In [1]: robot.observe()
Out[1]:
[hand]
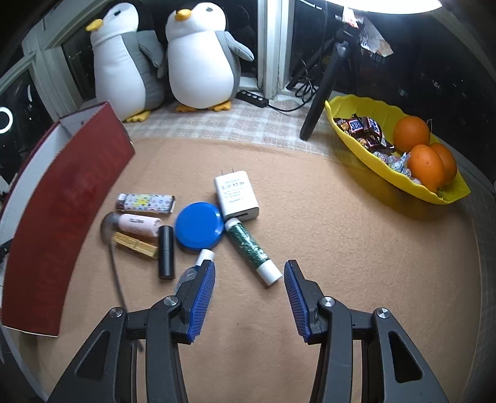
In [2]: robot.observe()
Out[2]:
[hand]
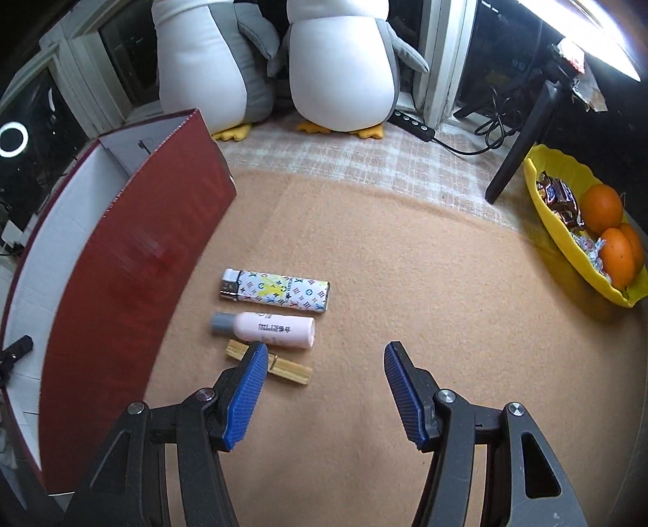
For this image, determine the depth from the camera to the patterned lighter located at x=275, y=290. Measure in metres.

Somewhere near 0.172 meters.

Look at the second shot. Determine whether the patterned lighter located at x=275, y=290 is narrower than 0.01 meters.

No

